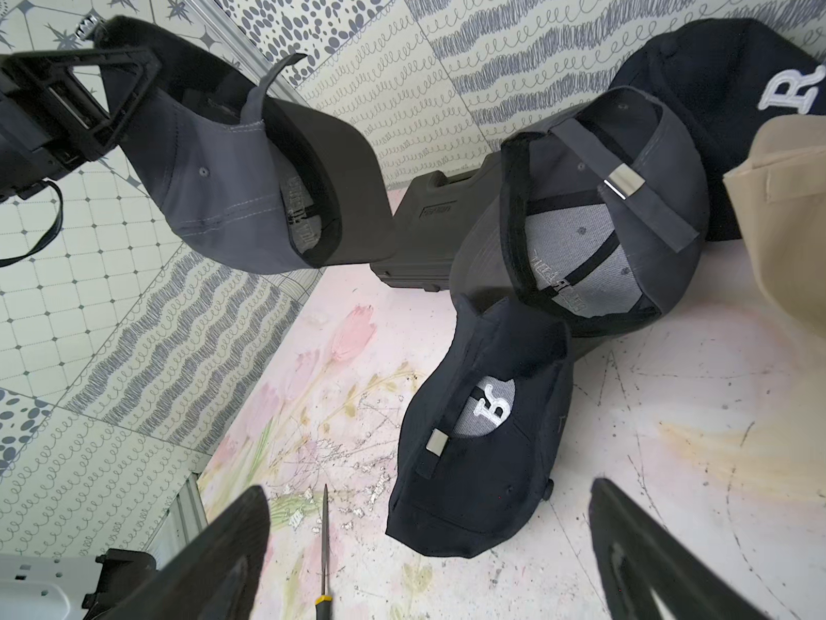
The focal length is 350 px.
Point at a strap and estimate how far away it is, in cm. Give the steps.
Position in the image: (622, 179)
Opposite edges: (561, 122), (688, 244)
Size in the image = √((688 - 561)² + (244 - 122)²) = 176 px
Actual size ≈ 12.5 cm
Distance from the camera = focal length × actual size / size in the image = 350 × 12.5 / 176 = 24.9 cm
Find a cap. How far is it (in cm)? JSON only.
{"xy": [485, 416], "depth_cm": 35.5}
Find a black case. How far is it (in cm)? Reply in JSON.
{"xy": [444, 203], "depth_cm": 50.7}
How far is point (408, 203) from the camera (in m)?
0.578
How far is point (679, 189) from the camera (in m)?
0.239
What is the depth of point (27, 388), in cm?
55.5
